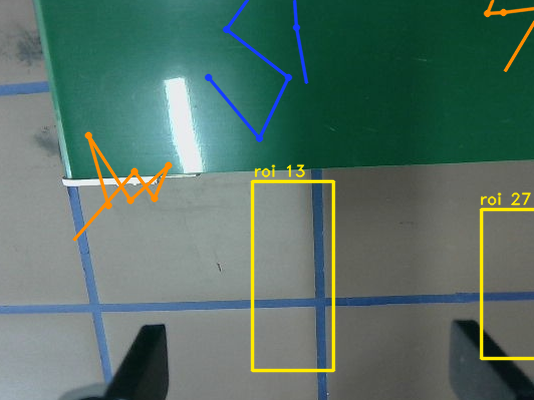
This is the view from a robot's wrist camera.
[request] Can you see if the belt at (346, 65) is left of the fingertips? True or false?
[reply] False.
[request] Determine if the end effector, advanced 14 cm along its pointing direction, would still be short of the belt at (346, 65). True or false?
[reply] True.
